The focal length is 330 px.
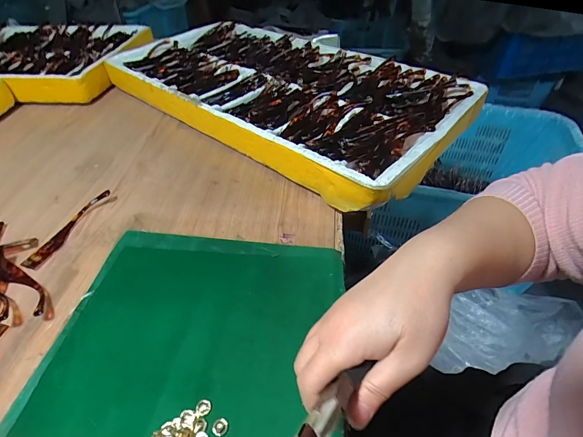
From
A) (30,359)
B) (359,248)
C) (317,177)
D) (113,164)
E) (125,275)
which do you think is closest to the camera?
(30,359)

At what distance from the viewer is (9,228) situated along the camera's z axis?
18.03 inches

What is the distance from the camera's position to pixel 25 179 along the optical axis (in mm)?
546

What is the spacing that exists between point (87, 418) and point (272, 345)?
167mm

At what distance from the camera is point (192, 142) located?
2.018ft

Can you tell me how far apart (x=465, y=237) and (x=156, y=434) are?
285 mm

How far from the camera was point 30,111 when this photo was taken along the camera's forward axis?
2.385 feet

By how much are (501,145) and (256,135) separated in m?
0.898

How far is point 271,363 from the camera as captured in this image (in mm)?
309

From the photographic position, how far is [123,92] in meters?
0.755

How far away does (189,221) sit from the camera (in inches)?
17.77

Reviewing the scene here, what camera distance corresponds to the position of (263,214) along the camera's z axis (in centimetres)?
45.3

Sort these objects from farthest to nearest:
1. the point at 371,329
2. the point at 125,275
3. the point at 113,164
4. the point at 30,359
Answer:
the point at 113,164 > the point at 125,275 > the point at 30,359 > the point at 371,329

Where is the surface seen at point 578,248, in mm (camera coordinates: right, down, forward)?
(228, 24, 268)

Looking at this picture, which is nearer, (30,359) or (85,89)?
(30,359)

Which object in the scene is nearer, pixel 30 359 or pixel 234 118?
pixel 30 359

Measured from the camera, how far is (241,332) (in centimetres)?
33.1

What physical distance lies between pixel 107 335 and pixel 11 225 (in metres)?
0.261

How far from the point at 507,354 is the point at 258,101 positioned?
0.821m

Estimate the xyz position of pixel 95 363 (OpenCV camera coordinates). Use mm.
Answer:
(-185, 137, 316)

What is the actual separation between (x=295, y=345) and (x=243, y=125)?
33.7cm

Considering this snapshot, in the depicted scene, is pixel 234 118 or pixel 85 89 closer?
pixel 234 118

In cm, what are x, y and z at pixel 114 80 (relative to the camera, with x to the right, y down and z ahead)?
(-39.8, -31.1, 75.4)
